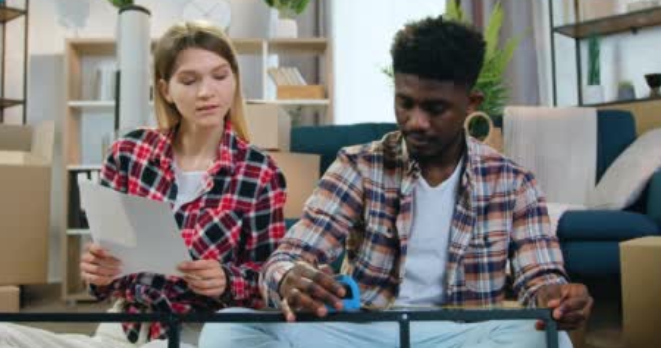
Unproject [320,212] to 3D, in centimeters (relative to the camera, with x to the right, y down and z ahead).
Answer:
(-2, 6, 109)

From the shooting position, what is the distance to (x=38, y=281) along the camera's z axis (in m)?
2.17

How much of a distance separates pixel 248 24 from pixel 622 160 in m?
2.48

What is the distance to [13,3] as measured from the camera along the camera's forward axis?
12.3 ft

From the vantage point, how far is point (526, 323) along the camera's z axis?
37.7 inches

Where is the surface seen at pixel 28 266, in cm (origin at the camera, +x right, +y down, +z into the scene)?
(-93, 29, 214)

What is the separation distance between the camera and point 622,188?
236 cm

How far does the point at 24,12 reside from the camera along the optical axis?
358 centimetres

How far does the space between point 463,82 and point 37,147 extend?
1.93m

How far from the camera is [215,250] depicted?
3.94ft

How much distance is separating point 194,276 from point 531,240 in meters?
0.52

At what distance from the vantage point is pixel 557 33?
3.46m

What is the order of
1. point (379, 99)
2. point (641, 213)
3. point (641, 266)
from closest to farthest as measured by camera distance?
1. point (641, 266)
2. point (641, 213)
3. point (379, 99)

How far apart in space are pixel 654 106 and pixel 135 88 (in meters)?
2.16

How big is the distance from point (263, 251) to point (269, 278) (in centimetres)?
29

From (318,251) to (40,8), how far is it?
3348 mm

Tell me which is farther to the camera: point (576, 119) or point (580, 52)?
point (580, 52)

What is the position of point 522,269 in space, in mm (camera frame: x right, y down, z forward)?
(295, 147, 1077)

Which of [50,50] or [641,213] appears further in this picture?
[50,50]

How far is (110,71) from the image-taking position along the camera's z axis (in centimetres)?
373

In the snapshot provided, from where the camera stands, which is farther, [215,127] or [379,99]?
[379,99]

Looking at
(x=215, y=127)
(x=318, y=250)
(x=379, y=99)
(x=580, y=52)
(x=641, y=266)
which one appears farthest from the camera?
(x=379, y=99)

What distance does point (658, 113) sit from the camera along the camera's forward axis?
280 cm
